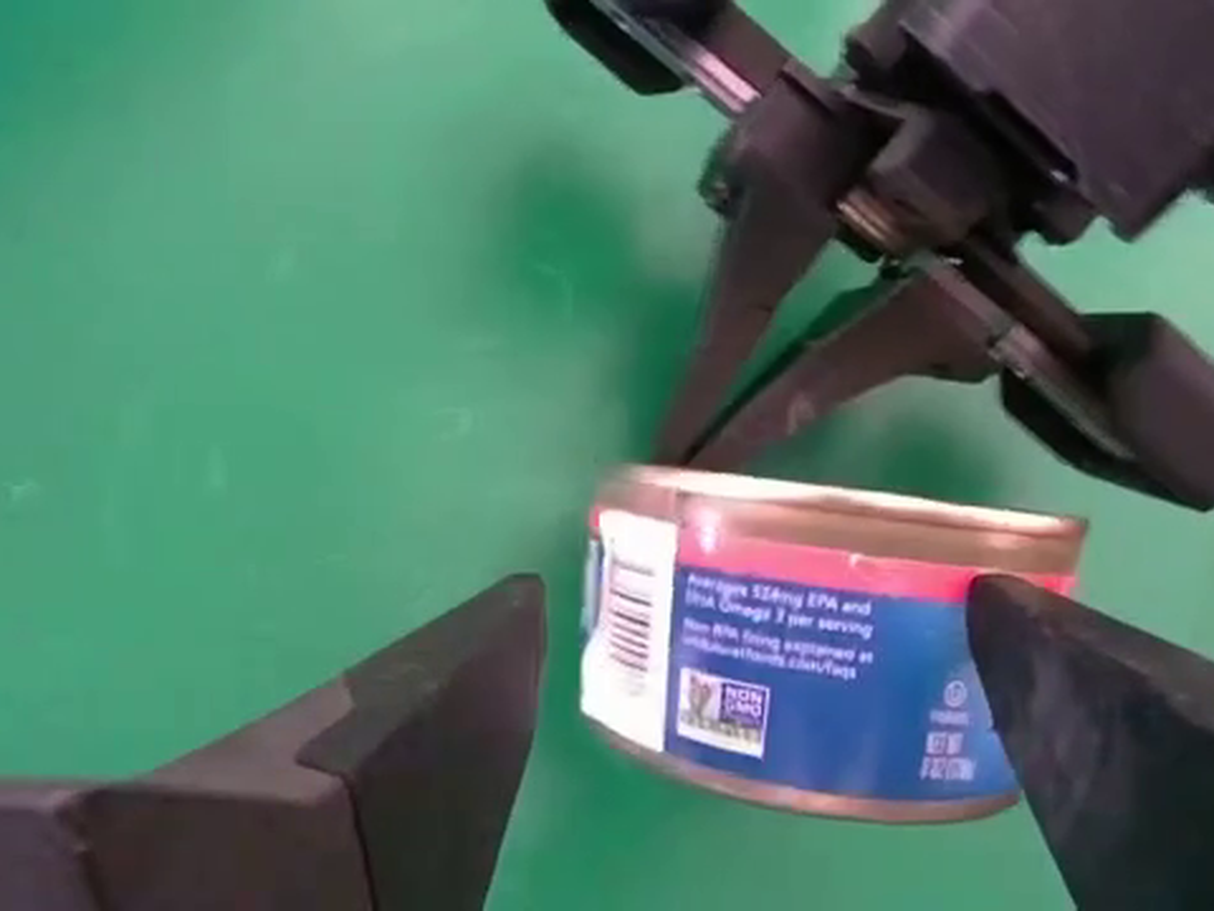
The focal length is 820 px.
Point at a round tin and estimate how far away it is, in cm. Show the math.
Pixel: (833, 671)
Endpoints: (803, 813), (842, 489)
Apparent size = √((842 − 803)² + (813 − 489)²) = 326 px
Actual size ≈ 4.5 cm
Distance from the camera = focal length × actual size / apparent size = 820 × 4.5 / 326 = 11.3 cm
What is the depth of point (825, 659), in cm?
10.9
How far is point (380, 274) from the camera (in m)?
0.204
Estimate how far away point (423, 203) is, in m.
0.212
